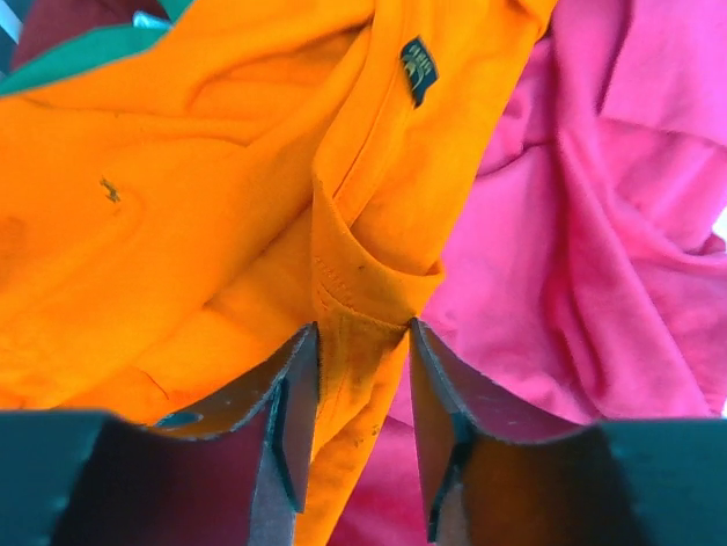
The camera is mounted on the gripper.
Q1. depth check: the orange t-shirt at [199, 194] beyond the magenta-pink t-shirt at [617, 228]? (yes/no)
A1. No

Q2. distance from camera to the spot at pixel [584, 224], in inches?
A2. ~7.9 in

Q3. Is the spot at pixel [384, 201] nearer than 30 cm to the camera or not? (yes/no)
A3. Yes

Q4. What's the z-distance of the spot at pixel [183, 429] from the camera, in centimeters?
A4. ~6.7 cm

